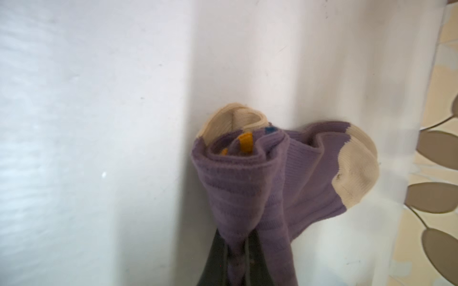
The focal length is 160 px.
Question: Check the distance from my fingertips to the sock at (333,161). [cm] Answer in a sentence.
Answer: The distance separating the sock at (333,161) from the fingertips is 11.6 centimetres.

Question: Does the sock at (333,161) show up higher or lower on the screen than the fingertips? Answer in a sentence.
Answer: The sock at (333,161) is higher in the frame.

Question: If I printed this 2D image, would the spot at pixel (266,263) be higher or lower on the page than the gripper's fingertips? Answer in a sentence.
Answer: The spot at pixel (266,263) is lower in the 2D image.

